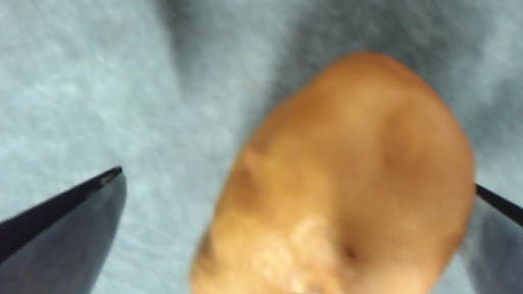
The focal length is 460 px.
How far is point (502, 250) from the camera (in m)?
0.105
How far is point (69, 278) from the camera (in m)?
0.100
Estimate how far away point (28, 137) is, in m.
0.185
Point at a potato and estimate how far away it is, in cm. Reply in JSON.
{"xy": [342, 200], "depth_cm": 9.3}
